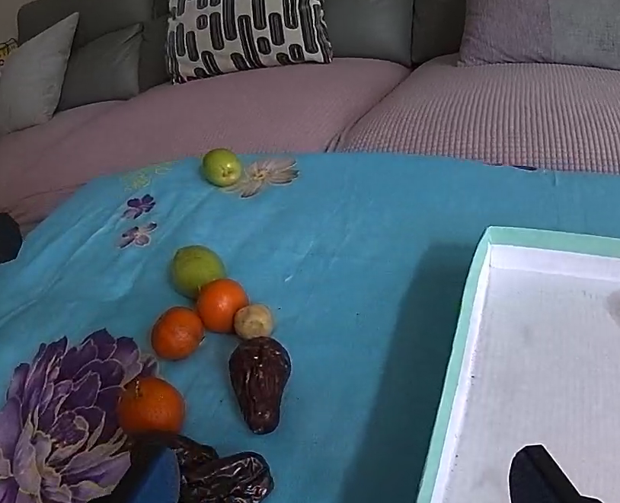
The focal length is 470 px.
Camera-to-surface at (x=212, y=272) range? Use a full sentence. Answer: From the look of it, the surface at (x=212, y=272) is 33.2 centimeters from the camera.
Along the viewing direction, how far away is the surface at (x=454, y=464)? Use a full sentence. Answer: Relative to the camera, the surface at (x=454, y=464) sits at a depth of 19.0 centimeters.
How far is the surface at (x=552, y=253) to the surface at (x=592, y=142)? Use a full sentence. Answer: A string stretched from the surface at (x=552, y=253) to the surface at (x=592, y=142) would measure 25.5 centimeters.
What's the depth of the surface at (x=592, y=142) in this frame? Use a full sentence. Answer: The distance between the lens and the surface at (x=592, y=142) is 43.7 centimeters.
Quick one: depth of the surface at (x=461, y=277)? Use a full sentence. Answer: The surface at (x=461, y=277) sits 30.0 centimeters from the camera.
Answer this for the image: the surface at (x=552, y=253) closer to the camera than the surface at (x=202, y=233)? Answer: Yes.
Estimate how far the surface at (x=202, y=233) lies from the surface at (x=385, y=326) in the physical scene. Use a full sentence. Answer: From the surface at (x=385, y=326) to the surface at (x=202, y=233) it is 20.6 centimeters.
